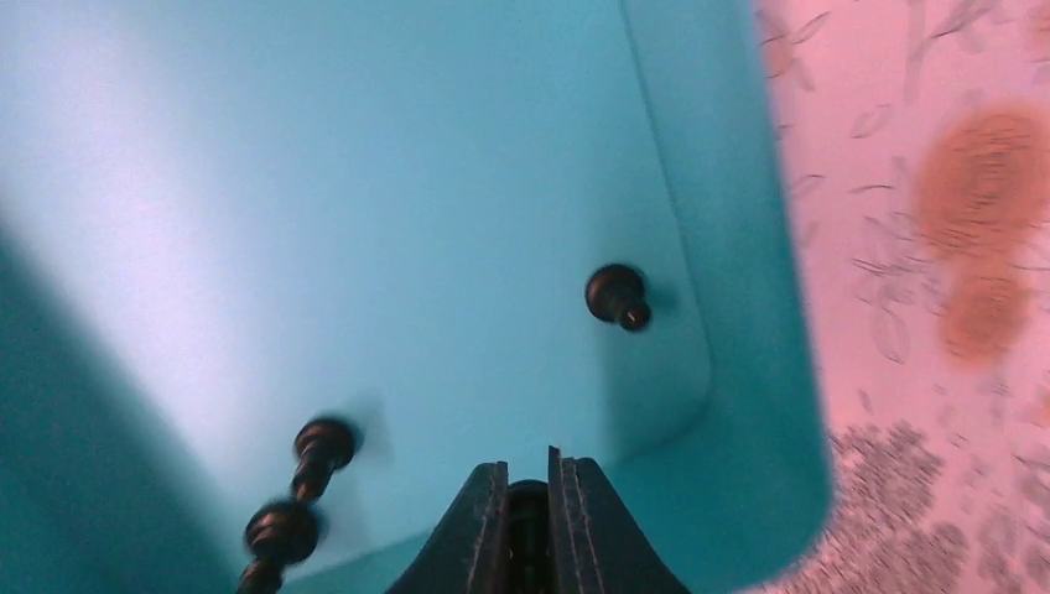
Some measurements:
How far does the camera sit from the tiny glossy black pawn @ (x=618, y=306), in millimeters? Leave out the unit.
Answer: 136
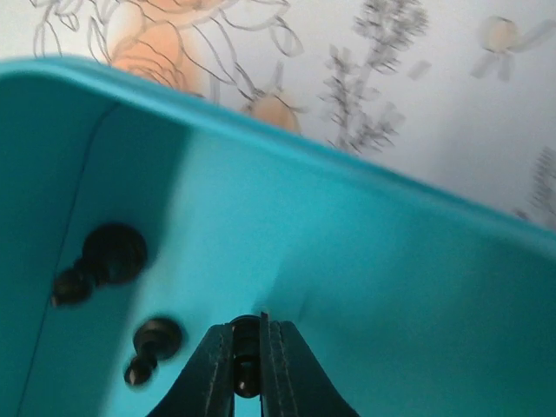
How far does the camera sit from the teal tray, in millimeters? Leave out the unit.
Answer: 112
